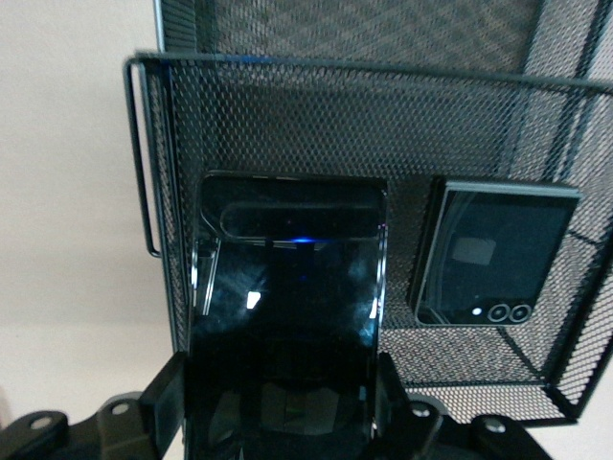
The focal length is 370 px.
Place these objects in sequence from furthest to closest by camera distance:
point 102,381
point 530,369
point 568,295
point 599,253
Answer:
1. point 102,381
2. point 530,369
3. point 568,295
4. point 599,253

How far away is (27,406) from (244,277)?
0.389 metres

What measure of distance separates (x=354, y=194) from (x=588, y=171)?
18.3 cm

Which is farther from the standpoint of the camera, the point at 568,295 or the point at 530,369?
the point at 530,369

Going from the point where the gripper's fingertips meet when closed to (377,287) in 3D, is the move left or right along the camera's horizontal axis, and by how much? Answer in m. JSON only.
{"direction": "right", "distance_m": 0.036}

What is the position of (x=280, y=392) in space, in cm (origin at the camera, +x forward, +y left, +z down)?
(13.9, 1.1, 6.0)

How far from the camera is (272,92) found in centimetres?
27.6

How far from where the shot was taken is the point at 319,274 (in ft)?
0.447

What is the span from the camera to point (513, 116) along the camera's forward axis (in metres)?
0.301

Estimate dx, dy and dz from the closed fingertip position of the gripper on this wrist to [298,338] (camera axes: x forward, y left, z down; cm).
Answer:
(-2.6, -0.7, -2.0)

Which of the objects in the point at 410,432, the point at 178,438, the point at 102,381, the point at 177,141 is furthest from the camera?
the point at 102,381

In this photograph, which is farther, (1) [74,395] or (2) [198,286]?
(1) [74,395]

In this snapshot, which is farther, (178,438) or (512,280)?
(178,438)

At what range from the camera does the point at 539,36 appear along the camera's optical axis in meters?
0.276

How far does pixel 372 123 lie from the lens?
29.2cm

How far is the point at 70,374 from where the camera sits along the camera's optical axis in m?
0.363

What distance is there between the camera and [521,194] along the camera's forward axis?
0.179 metres

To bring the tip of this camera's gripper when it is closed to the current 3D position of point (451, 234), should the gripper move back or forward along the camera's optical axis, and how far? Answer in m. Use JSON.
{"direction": "forward", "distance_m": 0.021}

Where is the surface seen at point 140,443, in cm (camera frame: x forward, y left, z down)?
(9.0, 4.1, 5.2)

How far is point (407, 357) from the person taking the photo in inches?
10.56

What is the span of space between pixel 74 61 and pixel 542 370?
39.5 centimetres

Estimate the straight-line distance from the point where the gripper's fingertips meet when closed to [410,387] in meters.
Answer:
0.121

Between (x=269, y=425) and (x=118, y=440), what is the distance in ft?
0.195

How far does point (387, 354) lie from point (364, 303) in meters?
0.028

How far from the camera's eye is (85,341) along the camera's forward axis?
1.148 feet

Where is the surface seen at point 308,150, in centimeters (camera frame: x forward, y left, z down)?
(29.5, 0.0, -6.4)

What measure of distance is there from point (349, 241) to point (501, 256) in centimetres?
10.3
